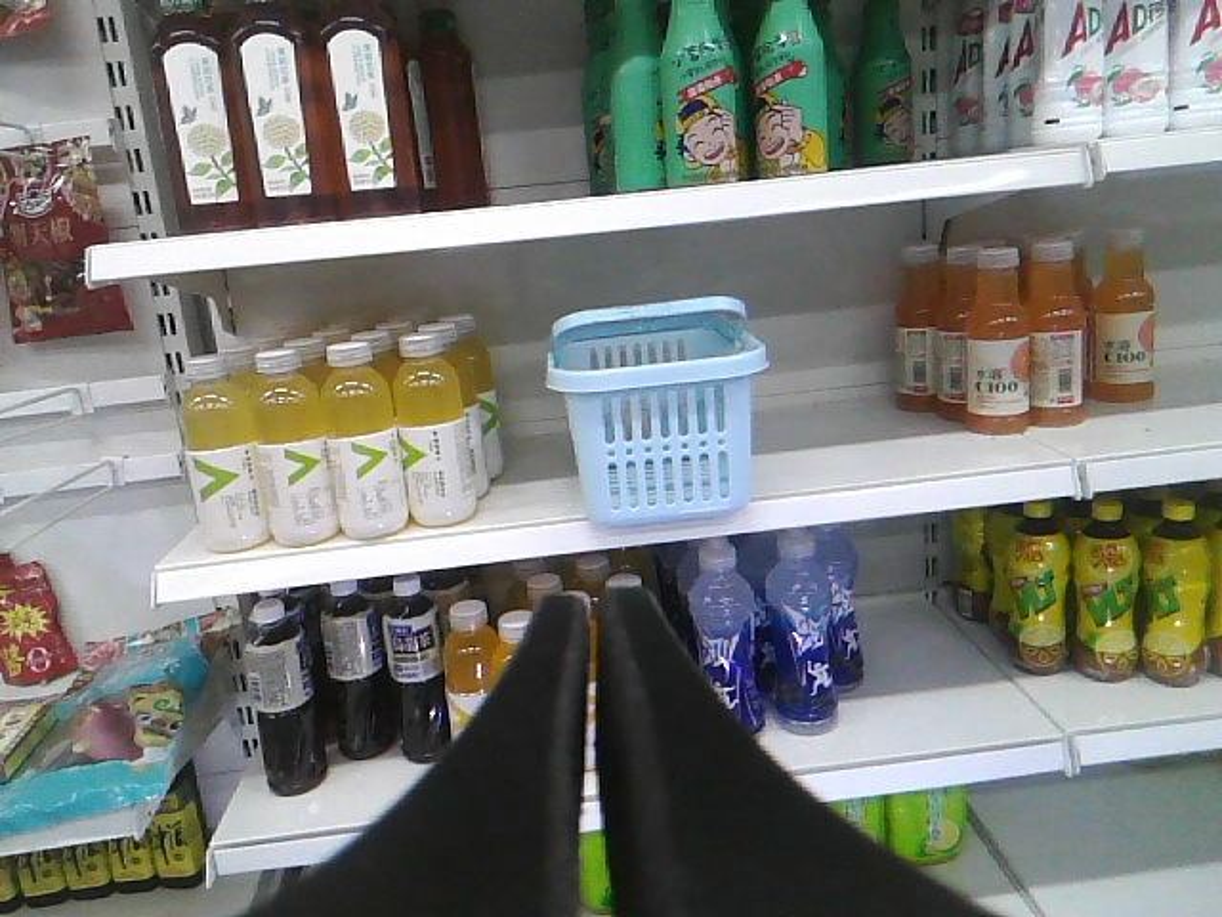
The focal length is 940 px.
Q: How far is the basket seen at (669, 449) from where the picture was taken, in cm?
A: 83.0 cm.
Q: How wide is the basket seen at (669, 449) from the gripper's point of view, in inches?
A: 6.3 in.
